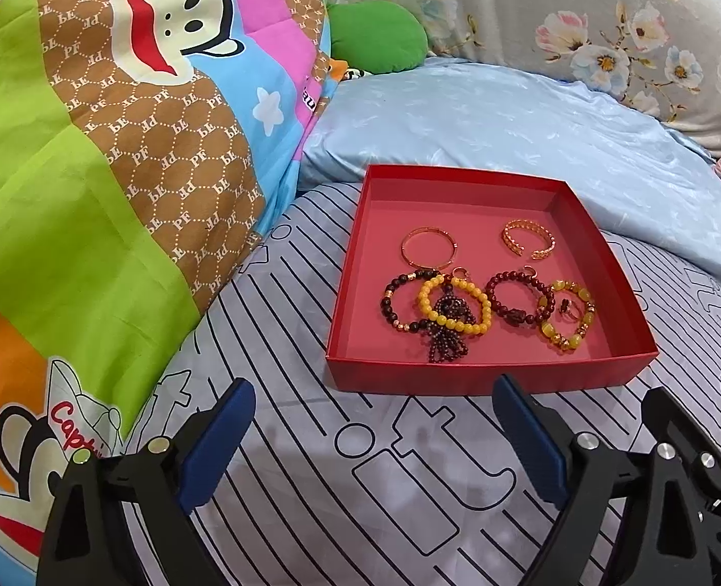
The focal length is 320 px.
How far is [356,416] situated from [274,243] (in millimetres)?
206

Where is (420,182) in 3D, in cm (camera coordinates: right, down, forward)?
(6.8, -12.6, 33.8)

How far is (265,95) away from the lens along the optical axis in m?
0.311

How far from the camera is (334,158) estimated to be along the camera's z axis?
15.48 inches

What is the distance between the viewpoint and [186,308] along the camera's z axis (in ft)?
0.830

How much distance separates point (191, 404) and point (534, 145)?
541 mm

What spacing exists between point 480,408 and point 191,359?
0.758ft

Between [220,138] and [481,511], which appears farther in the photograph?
[220,138]

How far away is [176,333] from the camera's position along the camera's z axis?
0.799ft

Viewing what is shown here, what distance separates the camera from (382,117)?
0.458 metres

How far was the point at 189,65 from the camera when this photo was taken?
232mm

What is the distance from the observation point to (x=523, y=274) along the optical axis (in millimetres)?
266

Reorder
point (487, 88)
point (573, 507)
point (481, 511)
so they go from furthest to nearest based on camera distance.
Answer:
1. point (487, 88)
2. point (481, 511)
3. point (573, 507)

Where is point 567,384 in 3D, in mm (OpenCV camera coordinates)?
(148, 67, 184)

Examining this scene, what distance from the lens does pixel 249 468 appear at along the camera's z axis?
7.06 inches

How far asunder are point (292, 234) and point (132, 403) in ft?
0.782

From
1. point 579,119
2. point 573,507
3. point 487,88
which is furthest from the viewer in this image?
point 487,88

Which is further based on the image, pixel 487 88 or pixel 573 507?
pixel 487 88

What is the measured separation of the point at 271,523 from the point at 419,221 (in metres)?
0.311

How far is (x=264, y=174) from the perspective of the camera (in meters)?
0.339

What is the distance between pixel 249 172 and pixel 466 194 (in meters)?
0.246

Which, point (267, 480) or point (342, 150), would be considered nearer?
point (267, 480)

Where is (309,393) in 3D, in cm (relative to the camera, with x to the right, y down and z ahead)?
(-3.7, 7.2, 21.6)
